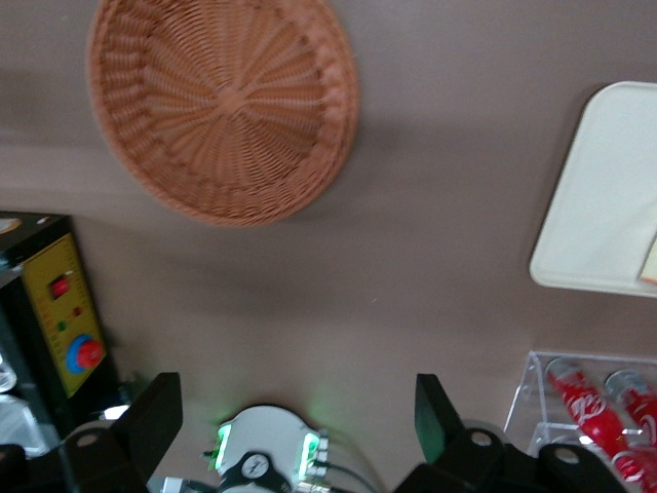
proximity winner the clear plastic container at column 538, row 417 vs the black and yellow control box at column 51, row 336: The black and yellow control box.
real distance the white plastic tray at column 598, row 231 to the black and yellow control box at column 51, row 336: 75.2 centimetres.
